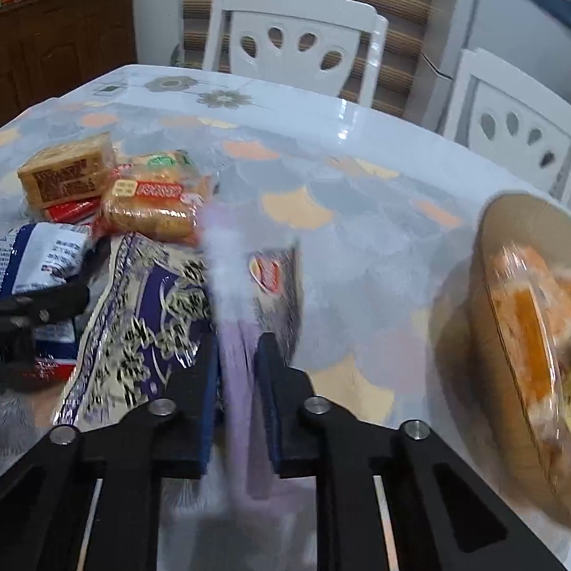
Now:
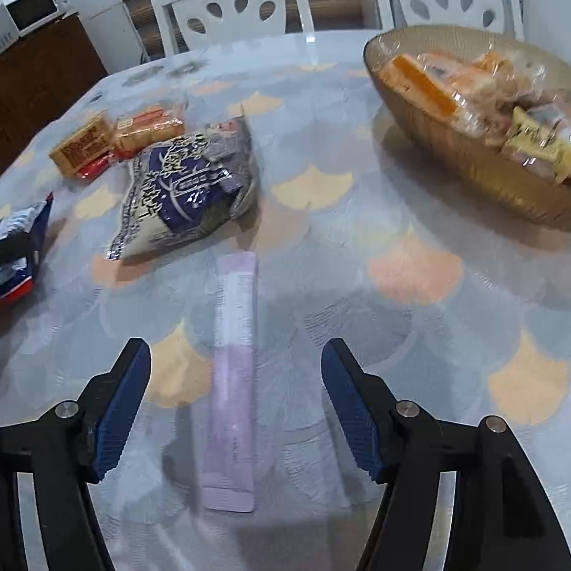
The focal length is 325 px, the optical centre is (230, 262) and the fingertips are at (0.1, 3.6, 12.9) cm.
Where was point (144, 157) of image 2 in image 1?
[137, 273]
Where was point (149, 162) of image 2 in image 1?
[143, 294]
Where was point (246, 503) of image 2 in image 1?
out of view
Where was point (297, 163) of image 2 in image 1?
[335, 347]
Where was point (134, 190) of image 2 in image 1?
[108, 319]
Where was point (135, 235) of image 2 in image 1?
[99, 418]
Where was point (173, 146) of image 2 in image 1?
[184, 277]
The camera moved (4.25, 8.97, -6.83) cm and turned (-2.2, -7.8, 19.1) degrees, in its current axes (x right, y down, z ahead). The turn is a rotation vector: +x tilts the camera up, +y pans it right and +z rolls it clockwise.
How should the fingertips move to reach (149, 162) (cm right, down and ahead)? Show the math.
Match in image 1: (143, 294)
Lens distortion: small
Without the rotation = (143, 294) rotated by (2.2, 7.8, -19.1) degrees = (201, 300)
Disparity in y = 300 − 162 = 138 px
Pixels from centre = 300 − 262 = 38 px
Depth = (focal length × move down − pixels from centre × move ahead) ÷ disparity = (325 × 8.97 − 38 × (-6.83)) ÷ 138 = (2915.25 − (-259.54)) ÷ 138 = 3174.79 ÷ 138 = 23.0 cm
Right of the camera ≈ -6.0 cm
Down from the camera ≈ -7.5 cm
From the fingertips = (right, down, depth) − fingertips = (-6.0, -7.5, 23.0) − (0.1, 3.6, 12.9) = (-6.1, -11.1, 10.1) cm
Between the fingers? no
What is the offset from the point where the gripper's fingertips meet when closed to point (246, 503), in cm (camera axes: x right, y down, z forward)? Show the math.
Match in image 1: out of view, so can't triangulate
Depth by eye ≈ 11.3 cm
Right of the camera ≈ 0.7 cm
Down from the camera ≈ 10.5 cm
From the fingertips = (right, down, depth) − fingertips = (0.7, 10.5, 11.3) − (0.1, 3.6, 12.9) = (0.6, 6.9, -1.6) cm
Between the fingers? no
